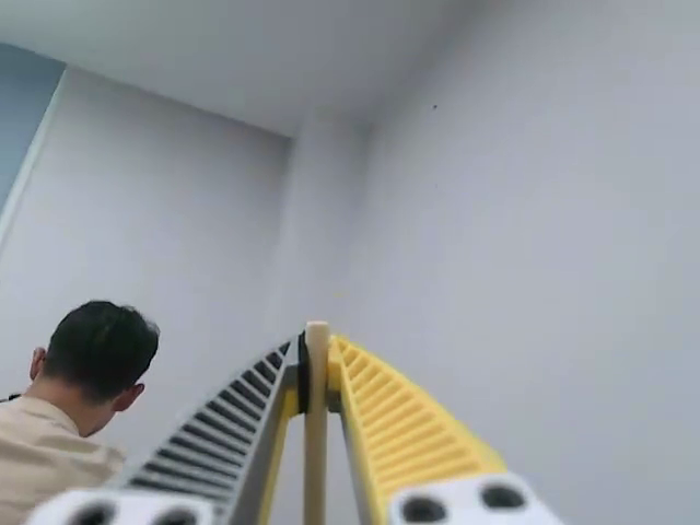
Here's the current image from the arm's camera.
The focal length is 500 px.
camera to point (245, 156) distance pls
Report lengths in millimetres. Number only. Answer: 1919
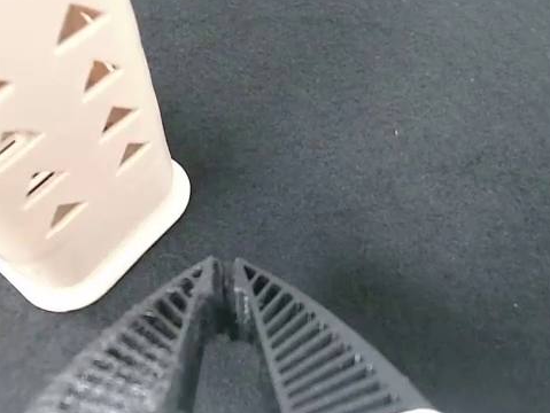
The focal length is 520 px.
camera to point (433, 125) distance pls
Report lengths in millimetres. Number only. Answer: 210
